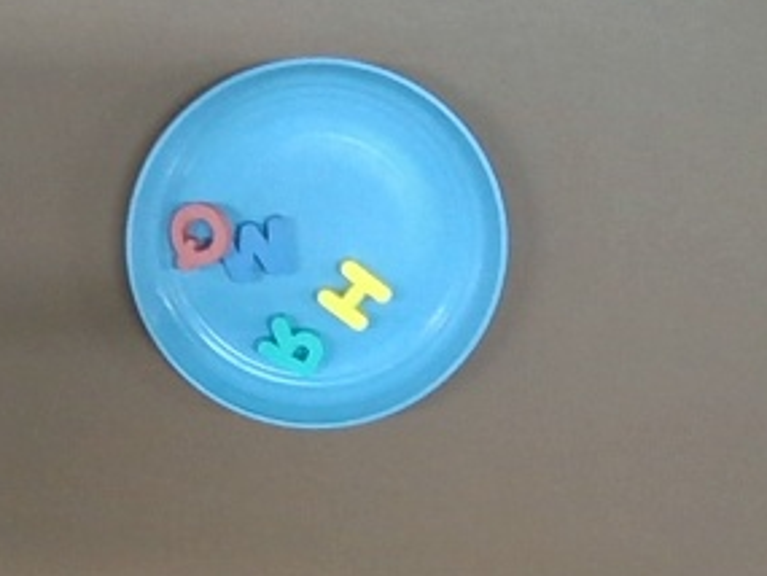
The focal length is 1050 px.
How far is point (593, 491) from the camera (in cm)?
61.3
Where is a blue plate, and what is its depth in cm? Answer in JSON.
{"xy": [318, 224], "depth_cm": 55.5}
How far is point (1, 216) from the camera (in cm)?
56.3
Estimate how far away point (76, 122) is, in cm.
54.3
